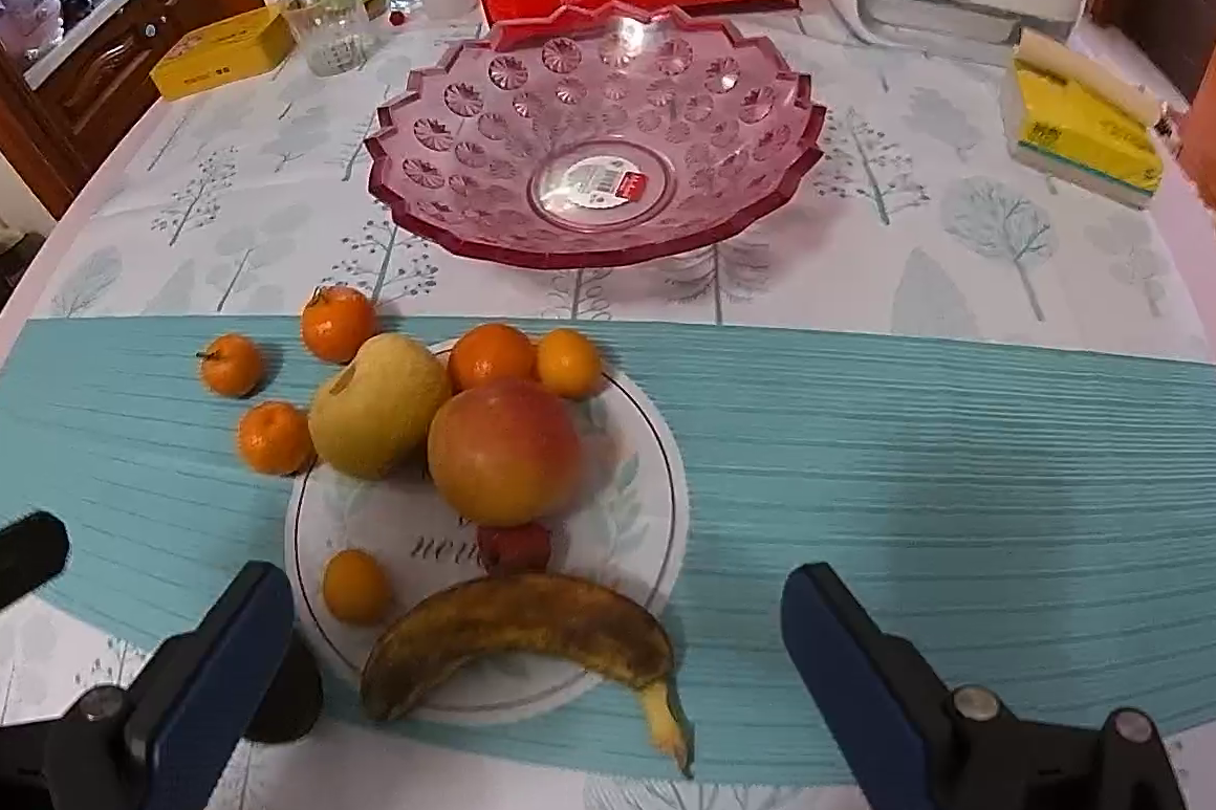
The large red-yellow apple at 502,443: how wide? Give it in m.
0.06 meters.
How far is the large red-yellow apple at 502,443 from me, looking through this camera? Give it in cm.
26 centimeters.
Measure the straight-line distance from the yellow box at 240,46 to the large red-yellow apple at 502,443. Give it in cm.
62 centimeters.
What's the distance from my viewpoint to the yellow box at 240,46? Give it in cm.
60 centimeters.
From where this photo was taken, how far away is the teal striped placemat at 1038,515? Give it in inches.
10 inches.
